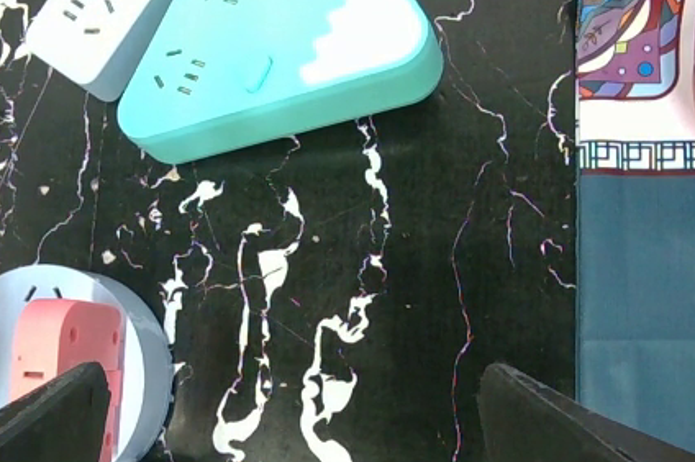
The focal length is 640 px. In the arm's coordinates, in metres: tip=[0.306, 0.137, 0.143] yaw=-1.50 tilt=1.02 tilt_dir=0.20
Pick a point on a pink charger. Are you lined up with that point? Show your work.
Pink charger: at (61, 335)
Going straight down, the gripper lands at: (358, 383)
Error right in the picture ≈ -0.088 m
Error up in the picture ≈ 0.015 m
Picture right, in the arm's axes = (cos(yaw), sin(yaw)) = (cos(-1.50), sin(-1.50)) = (0.071, -0.997)
Picture up, in the arm's axes = (-sin(yaw), cos(yaw)) = (0.997, 0.071)
Move = error right × picture right + error up × picture up = -0.088 × (0.071, -0.997) + 0.015 × (0.997, 0.071) = (0.009, 0.089) m
New position = tip + move = (0.306, 0.137) + (0.009, 0.089) = (0.315, 0.226) m
Length of the move = √(0.009² + 0.089²) = 0.089 m
Lined up (within 0.02 m)? 0.089 ≥ 0.02, so no
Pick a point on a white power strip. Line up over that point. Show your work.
White power strip: at (94, 27)
Going straight down, the gripper lands at: (358, 383)
Error right in the picture ≈ -0.111 m
Error up in the picture ≈ 0.157 m
Picture right, in the arm's axes = (cos(yaw), sin(yaw)) = (cos(-1.50), sin(-1.50)) = (0.071, -0.997)
Picture up, in the arm's axes = (-sin(yaw), cos(yaw)) = (0.997, 0.071)
Move = error right × picture right + error up × picture up = -0.111 × (0.071, -0.997) + 0.157 × (0.997, 0.071) = (0.149, 0.122) m
New position = tip + move = (0.306, 0.137) + (0.149, 0.122) = (0.455, 0.259) m
Length of the move = √(0.149² + 0.122²) = 0.193 m
Lined up already (within 0.02 m)? 0.193 ≥ 0.02, so no
